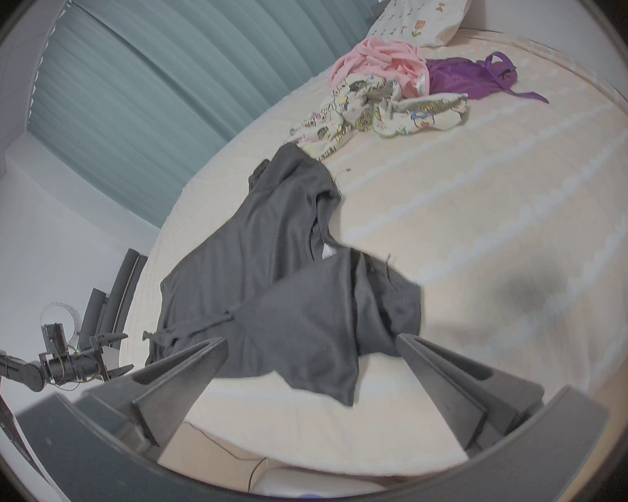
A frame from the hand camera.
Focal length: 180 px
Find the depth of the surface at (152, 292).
About 574mm from the camera.
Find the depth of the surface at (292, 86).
About 1097mm from the camera.
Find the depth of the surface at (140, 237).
About 1811mm from the camera.
